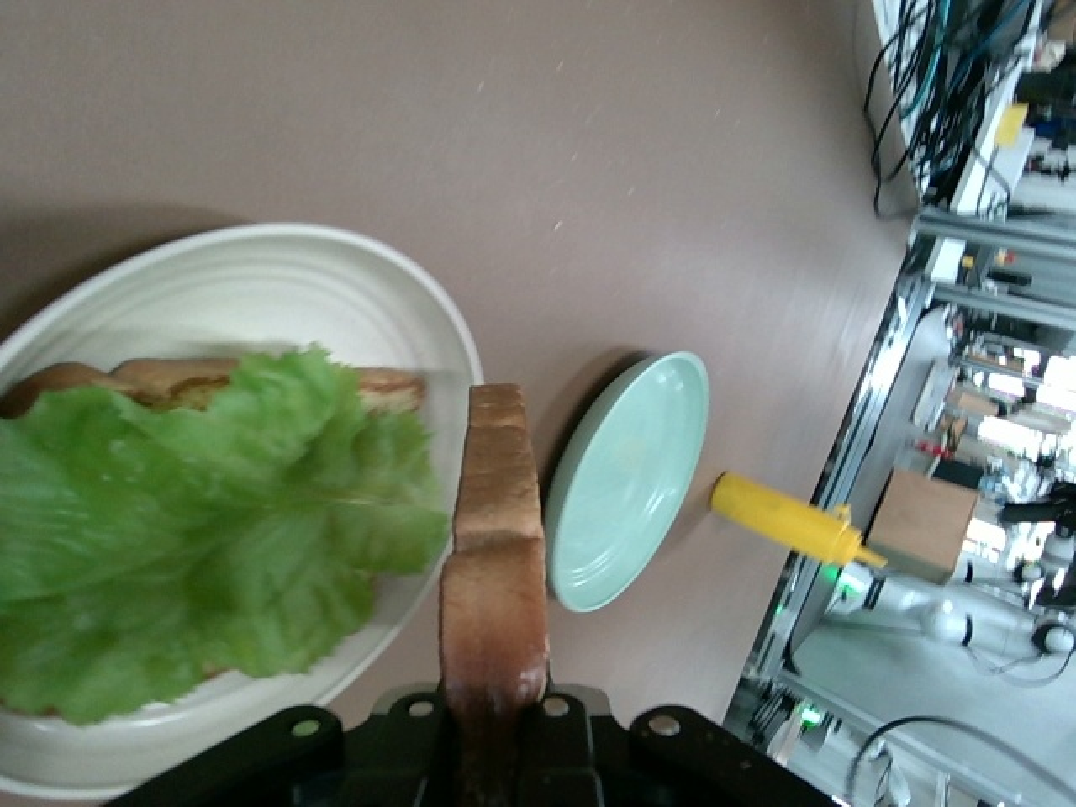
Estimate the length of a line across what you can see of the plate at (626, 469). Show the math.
Actual span ≈ 19.3 cm
Edges: (561, 600), (685, 352)
Span in the image = √((685 − 561)² + (600 − 352)²) = 277 px
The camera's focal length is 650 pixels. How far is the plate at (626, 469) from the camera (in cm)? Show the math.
Depth = focal length × actual span ÷ span in the image = 650 × 19.3 ÷ 277 = 45.3 cm
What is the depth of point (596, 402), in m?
0.419
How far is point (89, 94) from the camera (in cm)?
16.4
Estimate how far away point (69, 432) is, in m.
0.157
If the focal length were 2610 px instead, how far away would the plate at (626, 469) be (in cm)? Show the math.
Depth = focal length × actual span ÷ span in the image = 2610 × 19.3 ÷ 277 = 181.9 cm
